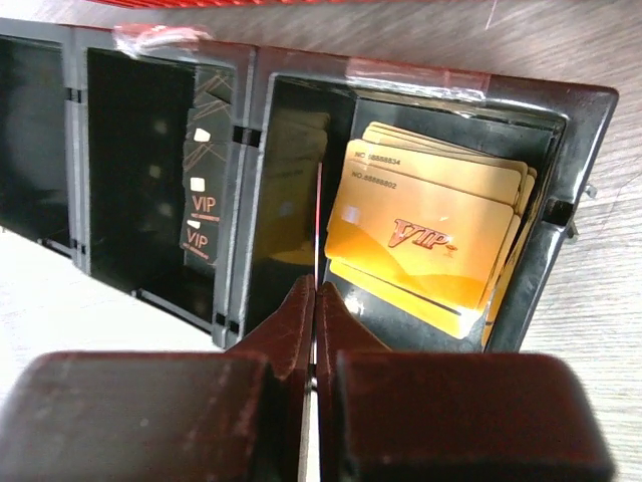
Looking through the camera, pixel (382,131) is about 7.9 inches away.
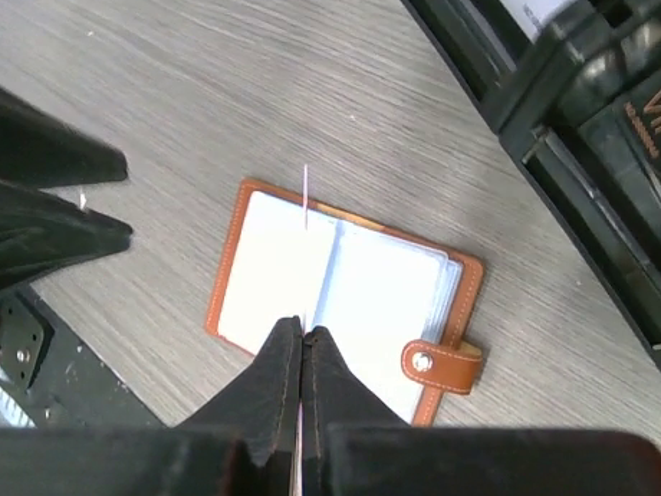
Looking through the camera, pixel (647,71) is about 9.1 inches away.
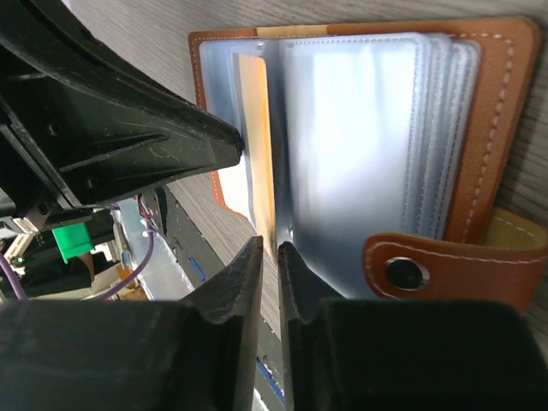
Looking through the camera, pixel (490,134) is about 3.1 inches away.
